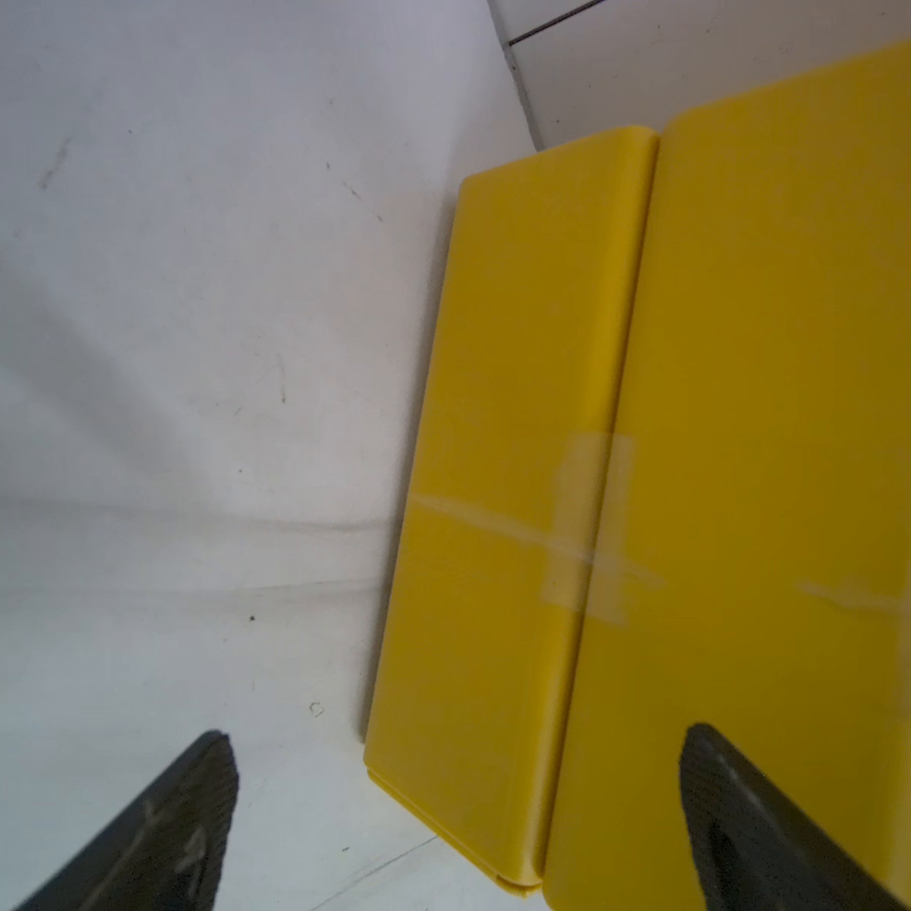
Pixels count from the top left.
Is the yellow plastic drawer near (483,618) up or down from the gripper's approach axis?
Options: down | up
down
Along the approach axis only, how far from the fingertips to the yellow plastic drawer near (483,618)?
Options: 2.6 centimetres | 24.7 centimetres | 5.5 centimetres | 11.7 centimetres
5.5 centimetres
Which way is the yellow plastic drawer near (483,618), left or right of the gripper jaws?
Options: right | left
right
